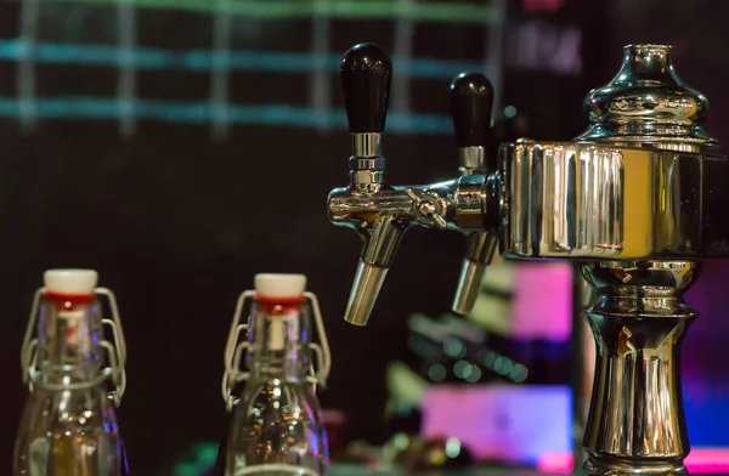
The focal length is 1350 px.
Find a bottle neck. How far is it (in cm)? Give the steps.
Location: (69, 339)
Edges: (68, 384), (71, 295)
Size in the image = √((71 - 68)² + (384 - 295)²) = 89 px
Physical size ≈ 4.7 cm
Distance = focal length · physical size / size in the image = 1350 · 4.7 / 89 = 71.3 cm
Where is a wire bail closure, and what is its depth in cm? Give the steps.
Location: (111, 349)
Edges: (22, 347), (125, 355)
Size in the image = √((125 - 22)² + (355 - 347)²) = 103 px
Physical size ≈ 5.7 cm
Distance = focal length · physical size / size in the image = 1350 · 5.7 / 103 = 74.7 cm
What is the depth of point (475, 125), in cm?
77.7
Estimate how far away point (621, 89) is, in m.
0.691
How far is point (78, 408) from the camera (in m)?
0.711
